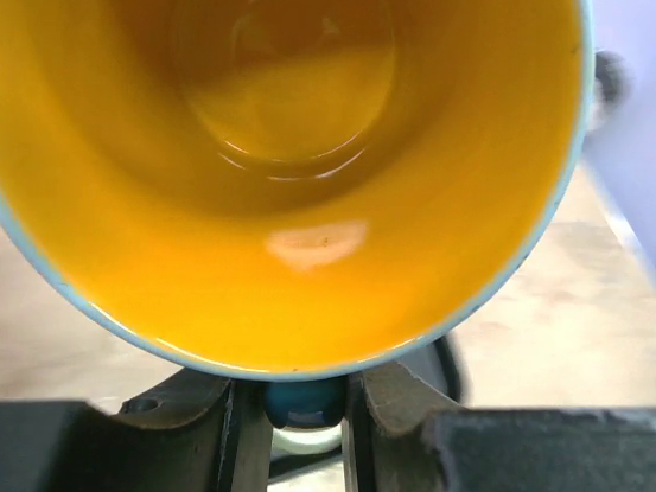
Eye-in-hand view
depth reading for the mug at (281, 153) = 140 millimeters
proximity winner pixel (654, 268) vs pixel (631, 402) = pixel (631, 402)
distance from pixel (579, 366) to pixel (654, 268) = 209 millimeters
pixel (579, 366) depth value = 514 millimeters
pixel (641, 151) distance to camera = 644 millimeters
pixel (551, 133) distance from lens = 71 millimeters
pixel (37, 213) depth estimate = 69 millimeters
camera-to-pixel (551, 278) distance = 551 millimeters
